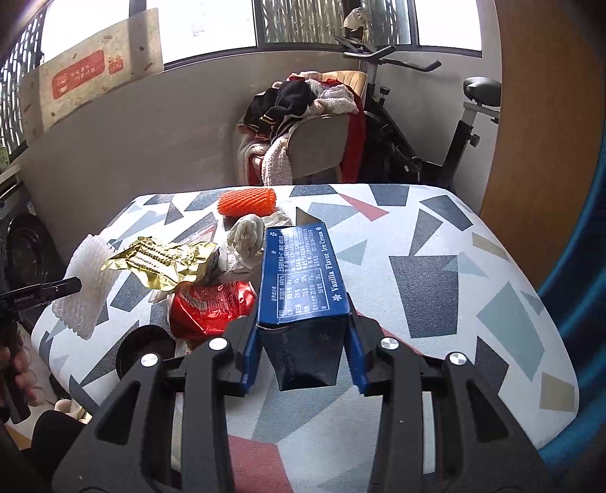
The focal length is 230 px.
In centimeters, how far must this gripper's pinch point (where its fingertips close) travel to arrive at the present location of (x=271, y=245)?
4.0

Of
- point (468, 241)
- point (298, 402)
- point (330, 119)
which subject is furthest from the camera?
point (330, 119)

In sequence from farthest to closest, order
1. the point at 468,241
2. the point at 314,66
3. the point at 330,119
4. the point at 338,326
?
the point at 314,66, the point at 330,119, the point at 468,241, the point at 338,326

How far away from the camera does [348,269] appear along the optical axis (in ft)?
1.051

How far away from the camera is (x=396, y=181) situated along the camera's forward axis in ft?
3.631

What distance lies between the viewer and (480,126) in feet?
2.420

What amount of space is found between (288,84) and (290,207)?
0.641 metres

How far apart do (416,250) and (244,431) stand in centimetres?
33.3

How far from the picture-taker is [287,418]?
0.170 m

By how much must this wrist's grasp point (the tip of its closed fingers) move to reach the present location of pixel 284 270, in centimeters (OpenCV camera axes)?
(-1.0, -2.3, -1.7)

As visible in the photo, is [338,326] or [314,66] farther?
[314,66]

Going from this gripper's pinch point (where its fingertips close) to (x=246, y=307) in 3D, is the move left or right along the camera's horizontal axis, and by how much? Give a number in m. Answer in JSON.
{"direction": "left", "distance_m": 0.056}

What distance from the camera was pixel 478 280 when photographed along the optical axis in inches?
10.56

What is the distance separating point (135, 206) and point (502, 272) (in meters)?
0.896

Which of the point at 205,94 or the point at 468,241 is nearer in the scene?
the point at 468,241

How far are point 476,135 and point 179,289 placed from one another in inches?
39.87

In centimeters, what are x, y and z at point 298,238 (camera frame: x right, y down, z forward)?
(-0.3, -0.3, 13.5)

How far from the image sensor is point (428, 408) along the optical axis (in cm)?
15.5

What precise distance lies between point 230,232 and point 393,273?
22.6 centimetres

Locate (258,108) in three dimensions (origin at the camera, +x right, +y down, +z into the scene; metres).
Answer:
(-0.211, -0.634, 0.954)

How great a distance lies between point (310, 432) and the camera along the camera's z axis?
158mm

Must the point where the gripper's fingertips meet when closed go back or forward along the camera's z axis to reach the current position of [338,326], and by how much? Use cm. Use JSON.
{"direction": "back", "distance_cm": 3.8}

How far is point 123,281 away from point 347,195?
0.489 metres

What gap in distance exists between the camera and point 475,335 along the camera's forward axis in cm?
20.4

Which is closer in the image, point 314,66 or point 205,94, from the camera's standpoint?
point 205,94

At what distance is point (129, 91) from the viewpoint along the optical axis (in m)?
0.734

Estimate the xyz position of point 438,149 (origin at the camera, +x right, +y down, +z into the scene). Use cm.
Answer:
(71.6, -49.3, 101.6)
